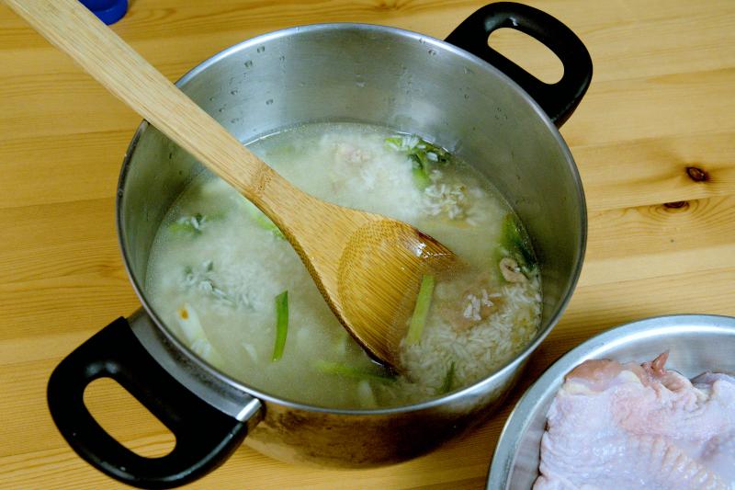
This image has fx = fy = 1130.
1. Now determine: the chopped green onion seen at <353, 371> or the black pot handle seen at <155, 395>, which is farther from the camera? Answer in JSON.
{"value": "chopped green onion"}
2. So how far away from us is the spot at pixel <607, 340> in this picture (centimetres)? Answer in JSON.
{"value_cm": 61.2}
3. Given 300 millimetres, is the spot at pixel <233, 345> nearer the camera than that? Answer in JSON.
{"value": false}
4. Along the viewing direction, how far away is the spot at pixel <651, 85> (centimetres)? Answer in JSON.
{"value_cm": 80.2}
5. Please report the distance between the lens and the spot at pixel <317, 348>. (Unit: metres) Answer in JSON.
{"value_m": 0.642}
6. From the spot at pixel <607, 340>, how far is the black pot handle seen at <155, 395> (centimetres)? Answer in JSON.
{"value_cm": 24.4}
